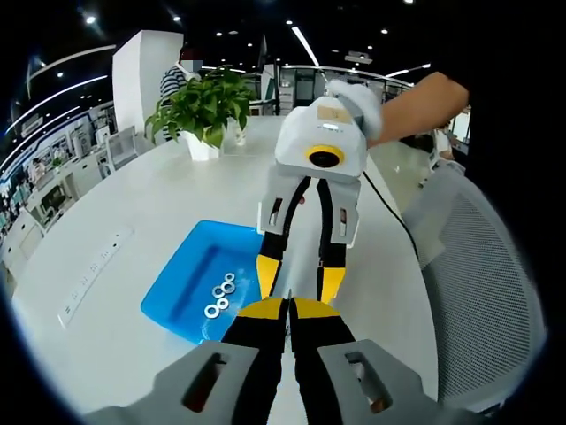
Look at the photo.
Question: From where the camera stands, is the point at (185,70) or the point at (383,152) closer? Answer in a sentence.
Answer: Comparing how far the point at (185,70) and the point at (383,152) are from the camera, the nearer is the point at (185,70).

Question: Say which is nearer to the lens: the washers at pixel (219,297) or the point at (248,172). Answer in a sentence.
Answer: Comparing the washers at pixel (219,297) and the point at (248,172), the smaller distance from the camera belongs to the washers at pixel (219,297).

Question: The point at (278,232) — depth, in cm? Answer in a sentence.
Answer: The point at (278,232) has a depth from the camera of 16.9 cm.

Question: For this image, determine the depth of the point at (282,163). I need it in cm. Answer in a sentence.
Answer: The point at (282,163) lies at roughly 15.7 cm from the camera.

Question: Report the depth value at the point at (296,184). I need it in cm. Answer in a sentence.
Answer: Seen from the camera, the point at (296,184) lies at a depth of 17.4 cm.

Question: How far is it from the point at (289,162) over to the washers at pixel (219,297), in cm? Answer in a sentence.
Answer: Going straight from the point at (289,162) to the washers at pixel (219,297) covers 18.7 cm.

